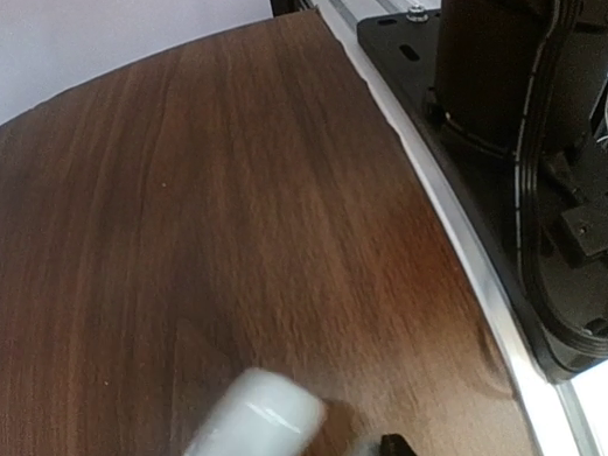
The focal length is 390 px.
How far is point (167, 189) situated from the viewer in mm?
159

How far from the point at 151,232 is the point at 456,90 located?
12.4 centimetres

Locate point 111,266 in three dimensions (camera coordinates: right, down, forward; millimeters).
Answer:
(-75, 14, 141)

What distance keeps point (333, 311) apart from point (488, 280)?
0.051 meters

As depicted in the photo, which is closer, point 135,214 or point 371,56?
point 135,214

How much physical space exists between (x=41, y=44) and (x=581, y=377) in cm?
38.8

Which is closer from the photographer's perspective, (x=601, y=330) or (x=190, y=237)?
(x=601, y=330)

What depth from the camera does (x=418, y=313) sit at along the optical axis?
114mm

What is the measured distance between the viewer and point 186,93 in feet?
0.649

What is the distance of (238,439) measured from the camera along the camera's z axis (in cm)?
8.8

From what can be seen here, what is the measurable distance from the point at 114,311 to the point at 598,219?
16.8 cm

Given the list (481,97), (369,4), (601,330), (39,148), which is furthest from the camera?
(369,4)

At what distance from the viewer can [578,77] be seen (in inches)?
3.52

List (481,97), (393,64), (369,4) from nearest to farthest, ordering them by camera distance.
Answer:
(481,97) → (393,64) → (369,4)

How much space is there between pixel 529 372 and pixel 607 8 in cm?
10.0

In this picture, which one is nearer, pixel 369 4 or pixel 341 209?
pixel 341 209

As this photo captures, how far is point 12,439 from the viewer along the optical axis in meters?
0.105

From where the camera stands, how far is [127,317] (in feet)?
0.418

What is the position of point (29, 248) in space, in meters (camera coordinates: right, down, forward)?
(-0.129, 0.008, 0.155)

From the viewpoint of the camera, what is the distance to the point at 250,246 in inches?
5.37

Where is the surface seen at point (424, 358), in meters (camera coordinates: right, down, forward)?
(0.035, 0.038, 0.106)

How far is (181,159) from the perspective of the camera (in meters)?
0.168

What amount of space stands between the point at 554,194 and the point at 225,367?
122mm
